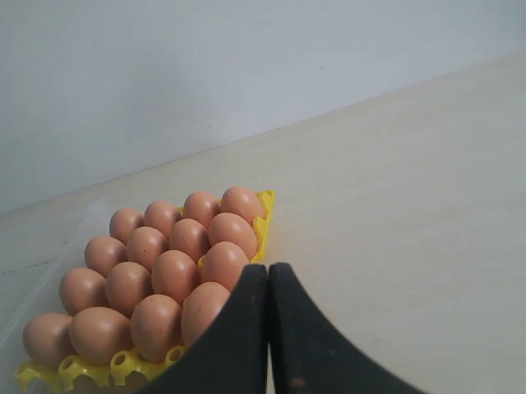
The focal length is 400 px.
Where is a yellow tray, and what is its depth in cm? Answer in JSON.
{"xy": [126, 361], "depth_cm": 30.8}
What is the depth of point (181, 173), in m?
0.670
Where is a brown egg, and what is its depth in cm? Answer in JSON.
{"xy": [46, 334], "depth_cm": 33.4}
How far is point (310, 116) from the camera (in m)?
0.695
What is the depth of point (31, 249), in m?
0.530
